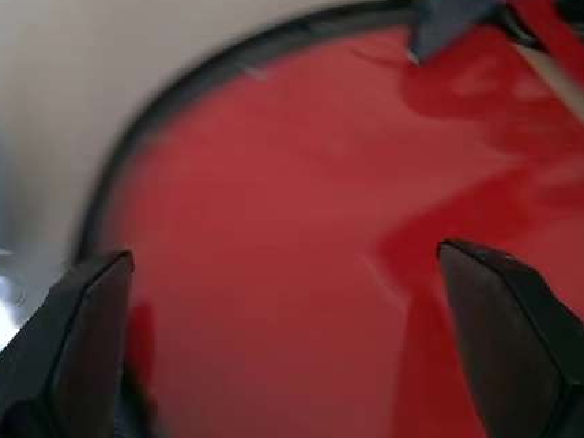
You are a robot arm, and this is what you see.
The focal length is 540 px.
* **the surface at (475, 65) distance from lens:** 18 centimeters.
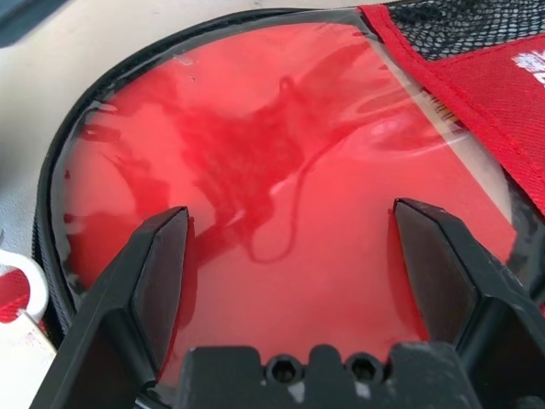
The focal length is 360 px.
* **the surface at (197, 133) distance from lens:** 15 centimeters.
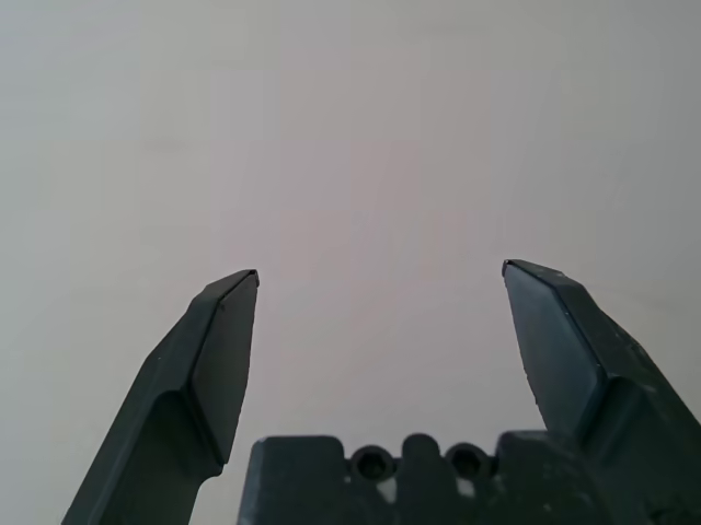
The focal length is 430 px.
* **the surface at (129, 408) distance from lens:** 7 centimeters.
